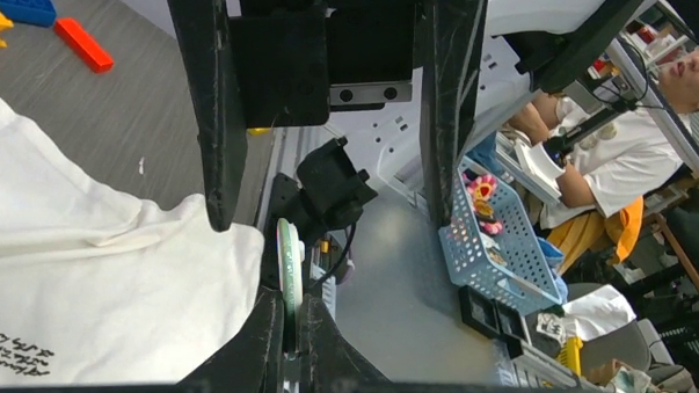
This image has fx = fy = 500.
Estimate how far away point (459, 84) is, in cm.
16.6
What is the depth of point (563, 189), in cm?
156.2
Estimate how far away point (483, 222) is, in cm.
101.7
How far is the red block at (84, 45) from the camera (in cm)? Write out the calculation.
Real span ≈ 8.2 cm
Edges: (58, 19), (107, 69)
Span in pixels = √((107 - 58)² + (69 - 19)²) = 70 px
Distance from the camera = focal length · real span / span in pixels = 500 · 8.2 / 70 = 58.6 cm
